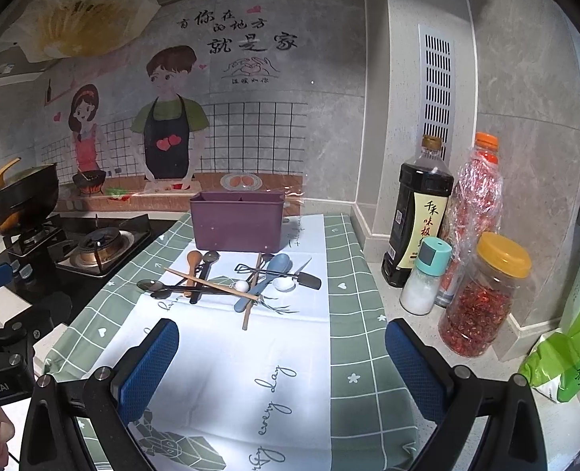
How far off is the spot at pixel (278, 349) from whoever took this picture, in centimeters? 27.8 cm
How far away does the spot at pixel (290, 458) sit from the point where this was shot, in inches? 5.7 in
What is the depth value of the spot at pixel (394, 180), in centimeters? 41.9 cm
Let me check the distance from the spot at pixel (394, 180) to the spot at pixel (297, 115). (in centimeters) 29.6 cm
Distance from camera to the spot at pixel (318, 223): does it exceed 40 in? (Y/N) N
